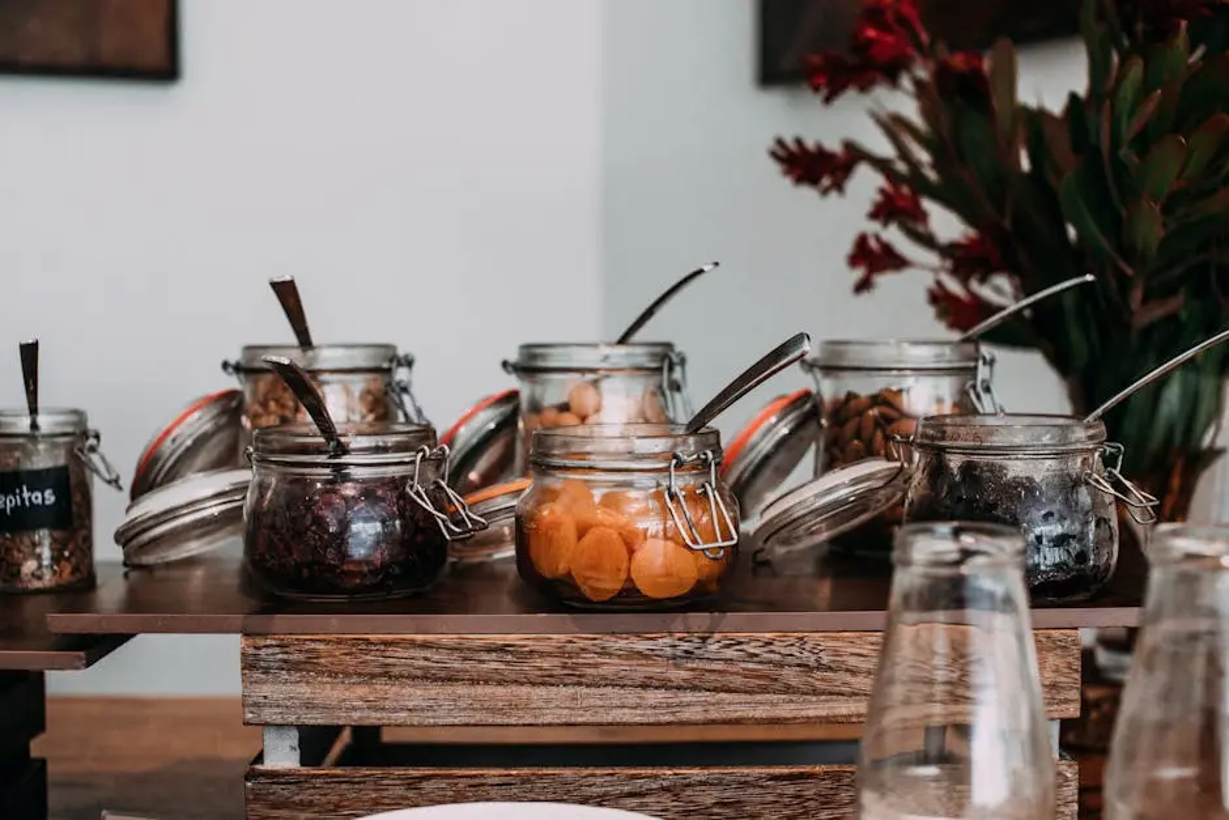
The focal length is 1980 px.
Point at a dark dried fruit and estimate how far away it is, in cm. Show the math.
Pixel: (341, 536)
Opposite edges: (247, 526), (446, 549)
Apparent size = √((446 − 247)² + (549 − 526)²) = 200 px
Physical size ≈ 10.3 cm
Depth = focal length × physical size ÷ apparent size = 1980 × 10.3 ÷ 200 = 102.0 cm
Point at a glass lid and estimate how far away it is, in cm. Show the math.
Pixel: (832, 504)
Opposite edges: (756, 538), (911, 470)
Apparent size = √((911 − 756)² + (538 − 470)²) = 169 px
Physical size ≈ 9.3 cm
Depth = focal length × physical size ÷ apparent size = 1980 × 9.3 ÷ 169 = 109.0 cm
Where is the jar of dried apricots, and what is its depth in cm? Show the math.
Pixel: (626, 515)
Opposite edges: (517, 515), (736, 515)
Apparent size = 736 − 517 = 219 px
Physical size ≈ 11.0 cm
Depth = focal length × physical size ÷ apparent size = 1980 × 11.0 ÷ 219 = 99.5 cm
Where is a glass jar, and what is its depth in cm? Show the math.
Pixel: (1030, 492)
Opposite edges: (915, 434), (1117, 534)
Apparent size = √((1117 − 915)² + (534 − 434)²) = 225 px
Physical size ≈ 11.3 cm
Depth = focal length × physical size ÷ apparent size = 1980 × 11.3 ÷ 225 = 99.4 cm
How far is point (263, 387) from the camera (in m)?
1.236
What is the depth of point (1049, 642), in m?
0.994
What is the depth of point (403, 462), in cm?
103.5
